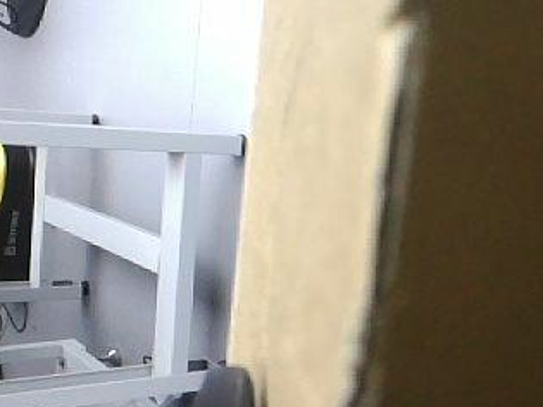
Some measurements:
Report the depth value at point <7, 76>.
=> 327.3 cm.
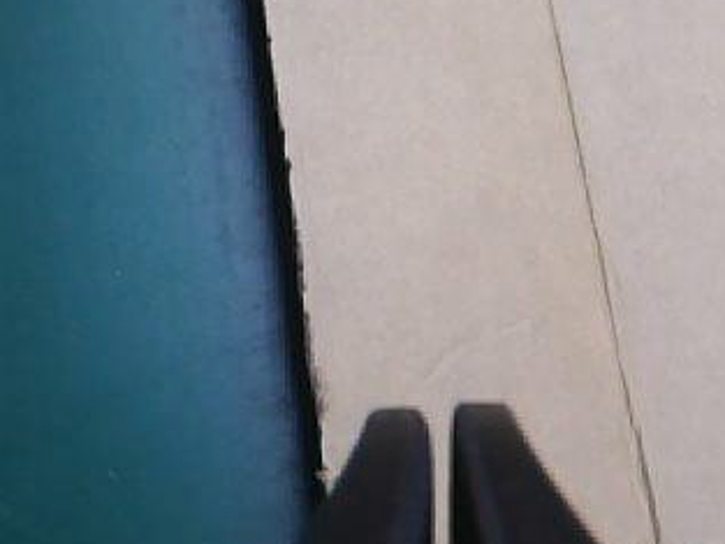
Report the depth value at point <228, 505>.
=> 31.9 cm.
